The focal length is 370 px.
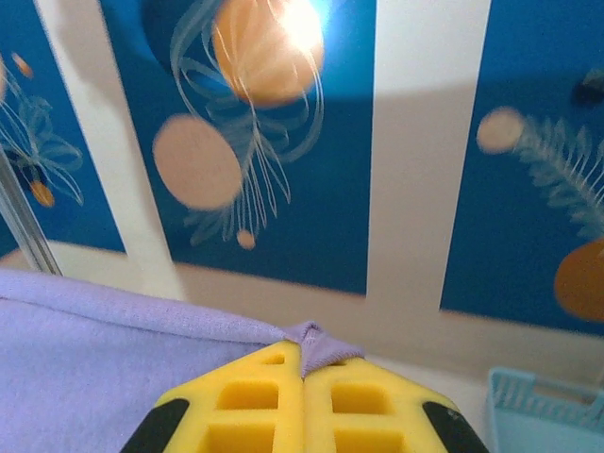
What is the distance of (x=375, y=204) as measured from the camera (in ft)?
1.857

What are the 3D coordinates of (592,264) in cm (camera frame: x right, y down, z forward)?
(40.1, 5.2, 50.4)

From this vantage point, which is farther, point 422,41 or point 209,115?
point 209,115

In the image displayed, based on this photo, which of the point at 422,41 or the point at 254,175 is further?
the point at 254,175

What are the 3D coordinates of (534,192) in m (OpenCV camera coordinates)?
(0.307, -0.045, 0.482)

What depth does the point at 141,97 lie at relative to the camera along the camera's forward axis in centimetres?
60.9

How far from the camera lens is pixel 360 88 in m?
0.489

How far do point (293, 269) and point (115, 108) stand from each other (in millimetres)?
422

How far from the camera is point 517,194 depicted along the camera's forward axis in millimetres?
490

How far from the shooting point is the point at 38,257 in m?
0.915

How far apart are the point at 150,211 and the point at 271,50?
1.339 feet

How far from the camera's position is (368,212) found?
1.893ft

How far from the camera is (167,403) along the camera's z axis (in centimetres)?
6.3

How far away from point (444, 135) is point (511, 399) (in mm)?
428

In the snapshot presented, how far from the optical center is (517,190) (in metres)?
0.487

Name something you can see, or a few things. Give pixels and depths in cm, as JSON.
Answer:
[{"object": "light blue basket", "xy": [543, 406], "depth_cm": 56.5}]

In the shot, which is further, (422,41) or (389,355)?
(389,355)

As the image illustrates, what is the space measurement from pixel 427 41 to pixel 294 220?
0.327 m
